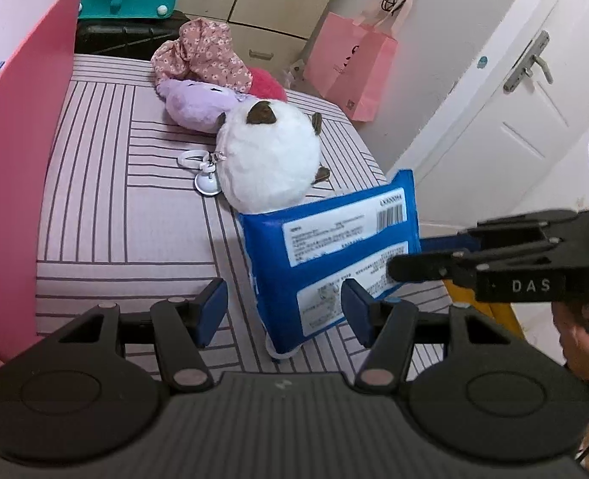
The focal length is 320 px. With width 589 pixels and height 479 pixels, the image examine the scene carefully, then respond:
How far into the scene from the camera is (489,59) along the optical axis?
1.808ft

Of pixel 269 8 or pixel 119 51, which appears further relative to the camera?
pixel 269 8

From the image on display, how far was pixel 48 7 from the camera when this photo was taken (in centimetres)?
15.1

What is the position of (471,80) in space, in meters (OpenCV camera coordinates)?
(0.424, -0.361, 0.597)

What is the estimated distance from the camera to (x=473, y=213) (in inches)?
46.98

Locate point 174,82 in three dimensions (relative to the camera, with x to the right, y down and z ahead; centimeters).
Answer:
(-10.4, -13.3, 23.6)

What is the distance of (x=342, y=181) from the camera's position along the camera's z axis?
0.301 meters

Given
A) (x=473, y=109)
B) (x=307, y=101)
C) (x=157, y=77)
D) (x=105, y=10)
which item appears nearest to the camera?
(x=157, y=77)

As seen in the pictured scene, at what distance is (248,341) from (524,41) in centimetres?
86.8

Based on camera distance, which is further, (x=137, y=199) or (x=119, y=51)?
(x=119, y=51)

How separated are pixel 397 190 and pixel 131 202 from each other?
0.167m

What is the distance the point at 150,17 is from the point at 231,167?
705mm

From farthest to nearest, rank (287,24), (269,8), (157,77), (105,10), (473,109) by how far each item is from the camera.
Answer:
(287,24), (269,8), (473,109), (105,10), (157,77)

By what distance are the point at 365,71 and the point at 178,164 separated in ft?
2.288

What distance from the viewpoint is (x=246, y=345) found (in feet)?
0.546

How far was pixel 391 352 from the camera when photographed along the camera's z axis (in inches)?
2.69

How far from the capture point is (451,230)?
1266 mm

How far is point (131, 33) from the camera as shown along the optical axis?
0.565 metres

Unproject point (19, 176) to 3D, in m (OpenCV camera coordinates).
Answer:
(-0.117, -0.024, 0.096)

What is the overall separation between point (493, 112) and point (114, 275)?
92.7cm

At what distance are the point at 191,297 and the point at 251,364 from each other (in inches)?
1.95

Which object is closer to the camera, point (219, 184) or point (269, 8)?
point (219, 184)

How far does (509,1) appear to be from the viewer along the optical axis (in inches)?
16.78
